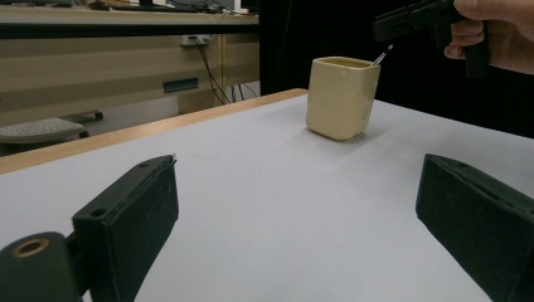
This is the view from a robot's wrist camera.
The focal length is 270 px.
the cup near <344, 77> width, estimated ... 9 cm.
the cup near <344, 77> z distance from camera ... 36 cm.
